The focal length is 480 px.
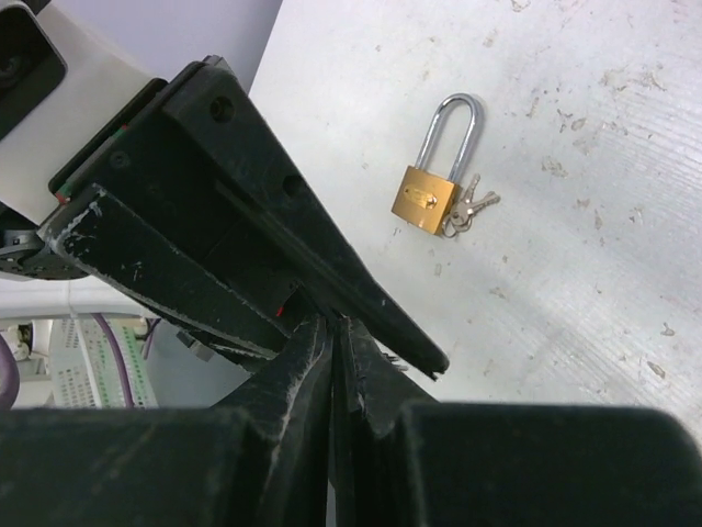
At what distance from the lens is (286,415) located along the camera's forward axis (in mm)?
71

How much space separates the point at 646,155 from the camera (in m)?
0.297

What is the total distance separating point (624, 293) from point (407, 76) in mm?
275

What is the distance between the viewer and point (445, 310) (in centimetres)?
40.2

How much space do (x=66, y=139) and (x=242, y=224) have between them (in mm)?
59

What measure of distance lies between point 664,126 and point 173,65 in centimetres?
58.6

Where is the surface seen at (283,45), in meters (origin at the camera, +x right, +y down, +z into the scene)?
(-0.088, -0.284, 0.618)

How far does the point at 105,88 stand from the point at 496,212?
0.299 meters

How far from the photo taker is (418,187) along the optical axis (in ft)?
1.359

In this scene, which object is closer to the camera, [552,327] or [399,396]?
[399,396]

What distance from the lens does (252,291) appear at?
173 mm

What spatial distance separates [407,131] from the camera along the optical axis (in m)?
0.447

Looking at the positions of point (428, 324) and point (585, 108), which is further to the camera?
point (428, 324)

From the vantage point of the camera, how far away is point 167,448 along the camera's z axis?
0.105 ft

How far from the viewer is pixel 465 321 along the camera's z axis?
1.271 feet

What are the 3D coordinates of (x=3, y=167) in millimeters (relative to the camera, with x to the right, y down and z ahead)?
(-97, -27, 130)

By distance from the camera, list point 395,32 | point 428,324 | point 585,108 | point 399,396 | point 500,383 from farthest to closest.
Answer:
point 395,32, point 428,324, point 500,383, point 585,108, point 399,396
